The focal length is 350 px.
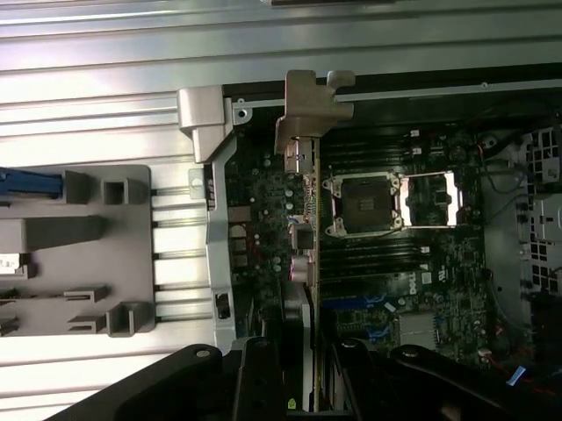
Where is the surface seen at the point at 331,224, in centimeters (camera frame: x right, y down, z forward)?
(6.1, 1.1, 41.2)

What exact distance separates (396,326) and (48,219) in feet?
1.286

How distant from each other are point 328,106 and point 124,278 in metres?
0.386

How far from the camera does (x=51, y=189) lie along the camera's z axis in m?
0.367

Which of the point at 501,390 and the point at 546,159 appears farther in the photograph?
the point at 546,159

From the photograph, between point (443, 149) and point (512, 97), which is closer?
point (512, 97)

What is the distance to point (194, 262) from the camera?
1.415 ft

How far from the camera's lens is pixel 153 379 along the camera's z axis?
0.086 metres

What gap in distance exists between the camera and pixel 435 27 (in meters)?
0.430

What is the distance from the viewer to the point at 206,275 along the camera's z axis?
0.432 meters

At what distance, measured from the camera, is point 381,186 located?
41.1 cm

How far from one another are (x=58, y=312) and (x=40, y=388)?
0.104 metres

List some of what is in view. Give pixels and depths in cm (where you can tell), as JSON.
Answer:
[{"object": "gpu", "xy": [300, 253]}, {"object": "CPU socket", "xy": [364, 203], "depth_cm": 41.2}]

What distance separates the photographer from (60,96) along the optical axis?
16.73 inches

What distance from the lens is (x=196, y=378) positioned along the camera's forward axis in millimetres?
93

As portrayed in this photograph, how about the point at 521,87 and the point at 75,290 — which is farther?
the point at 75,290

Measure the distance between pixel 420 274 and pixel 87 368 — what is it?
43.1 cm

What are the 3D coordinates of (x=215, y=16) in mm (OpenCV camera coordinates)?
(-80, -247, 425)
